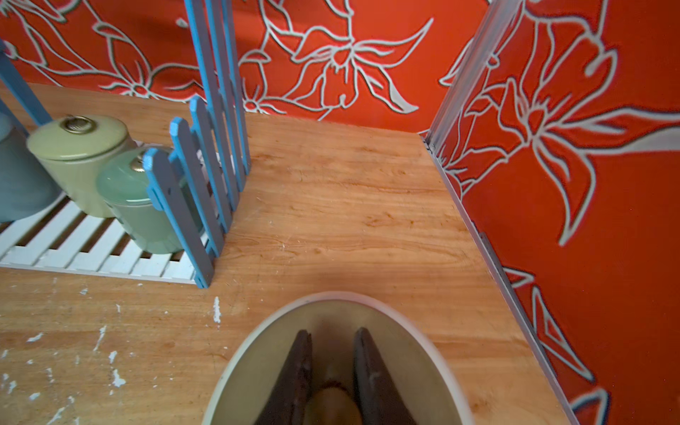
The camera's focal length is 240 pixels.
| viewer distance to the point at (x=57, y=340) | 8.7 inches |
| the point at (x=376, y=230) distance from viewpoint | 14.8 inches |
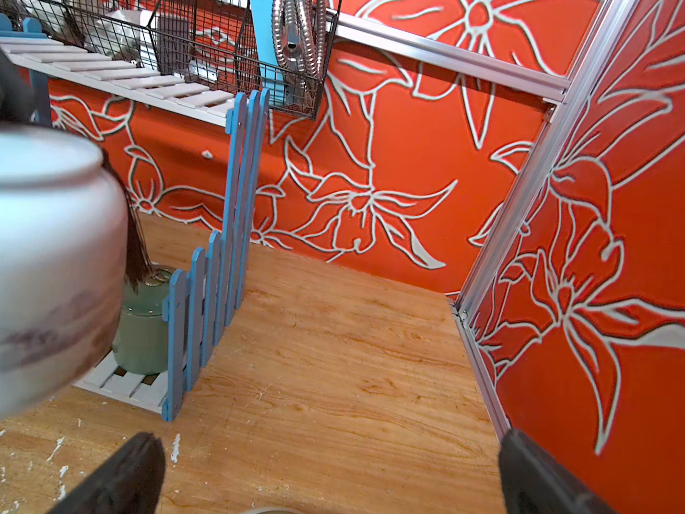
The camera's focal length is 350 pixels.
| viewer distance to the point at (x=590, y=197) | 19.7 inches |
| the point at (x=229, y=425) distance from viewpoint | 14.9 inches |
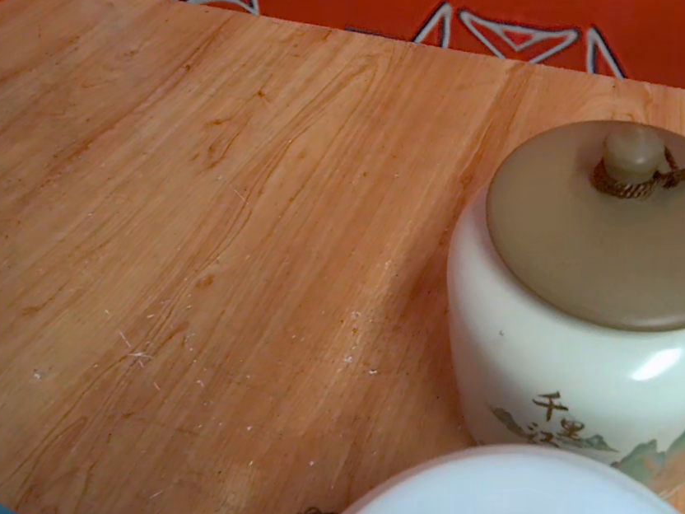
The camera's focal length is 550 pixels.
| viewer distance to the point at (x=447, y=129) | 15.5 inches |
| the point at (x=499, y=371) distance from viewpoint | 6.9 inches |
